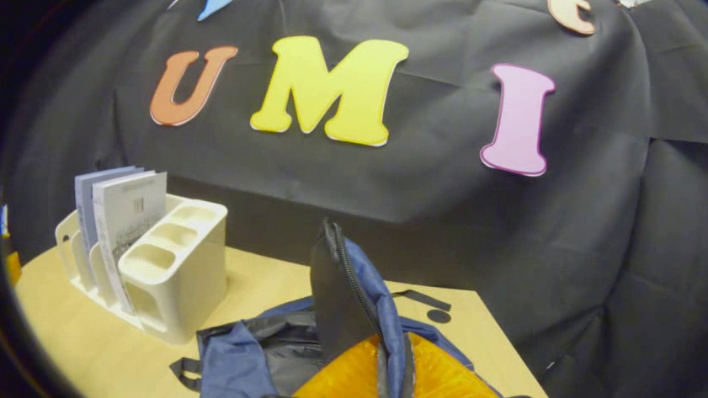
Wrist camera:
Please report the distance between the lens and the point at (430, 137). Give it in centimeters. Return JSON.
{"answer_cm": 57.3}
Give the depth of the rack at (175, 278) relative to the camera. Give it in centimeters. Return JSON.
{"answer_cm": 29.8}
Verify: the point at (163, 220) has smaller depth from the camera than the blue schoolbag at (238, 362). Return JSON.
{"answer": false}
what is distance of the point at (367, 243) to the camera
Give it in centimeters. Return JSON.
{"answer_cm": 64.0}
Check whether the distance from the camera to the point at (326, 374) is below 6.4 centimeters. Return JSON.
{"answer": false}
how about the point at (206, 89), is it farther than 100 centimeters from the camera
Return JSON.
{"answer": false}
